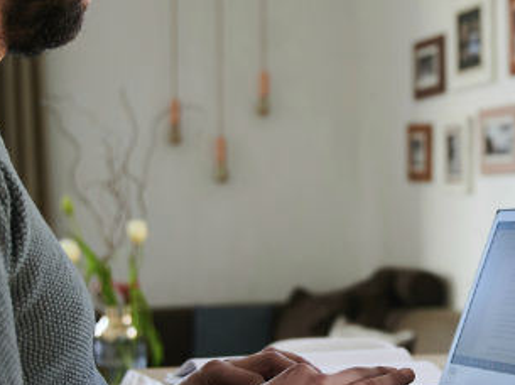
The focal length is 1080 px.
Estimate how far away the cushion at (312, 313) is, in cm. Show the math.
Edge pixels: (277, 313), (341, 313)
Actual size ≈ 30.4 cm
Size in pixels = 341 - 277 = 64 px
Distance = focal length × actual size / size in pixels = 1080 × 30.4 / 64 = 513.0 cm
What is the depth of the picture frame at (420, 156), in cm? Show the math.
Edge pixels: (419, 123), (419, 183)
Actual size ≈ 29.1 cm
Size in pixels = 183 - 123 = 60 px
Distance = focal length × actual size / size in pixels = 1080 × 29.1 / 60 = 523.8 cm
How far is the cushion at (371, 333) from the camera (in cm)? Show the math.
Edge pixels: (331, 325), (414, 341)
Actual size ≈ 37.6 cm
Size in pixels = √((414 - 331)² + (341 - 325)²) = 85 px
Distance = focal length × actual size / size in pixels = 1080 × 37.6 / 85 = 477.7 cm
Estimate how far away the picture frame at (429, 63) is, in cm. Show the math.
Edge pixels: (428, 37), (429, 97)
Actual size ≈ 28.5 cm
Size in pixels = √((429 - 428)² + (97 - 37)²) = 60 px
Distance = focal length × actual size / size in pixels = 1080 × 28.5 / 60 = 513.0 cm
